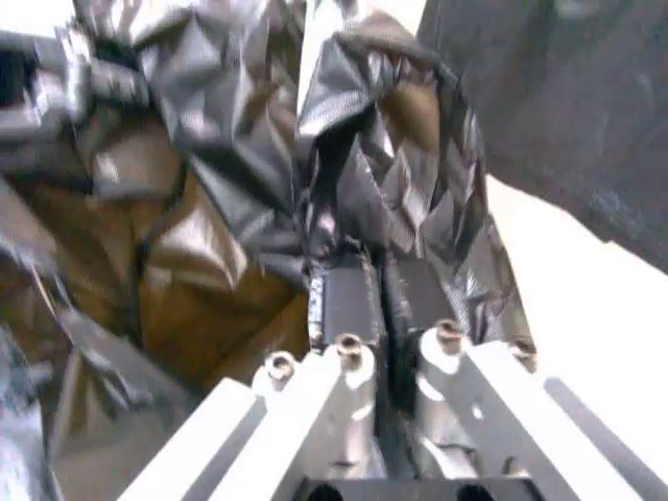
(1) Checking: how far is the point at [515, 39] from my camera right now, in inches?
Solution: About 10.0 inches.
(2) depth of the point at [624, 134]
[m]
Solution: About 0.250 meters.
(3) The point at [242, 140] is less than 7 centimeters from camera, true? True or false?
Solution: False.
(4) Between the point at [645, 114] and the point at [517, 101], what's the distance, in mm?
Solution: About 83 millimeters.
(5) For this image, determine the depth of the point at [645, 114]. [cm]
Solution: About 24.0 centimeters.
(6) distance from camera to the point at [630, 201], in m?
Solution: About 0.276 meters.
